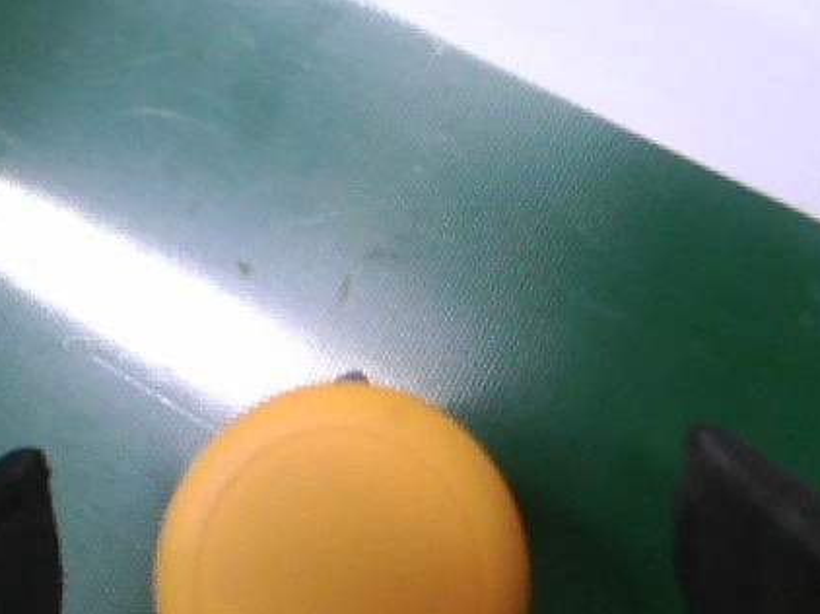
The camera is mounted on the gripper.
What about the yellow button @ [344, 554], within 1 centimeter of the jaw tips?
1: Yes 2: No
2
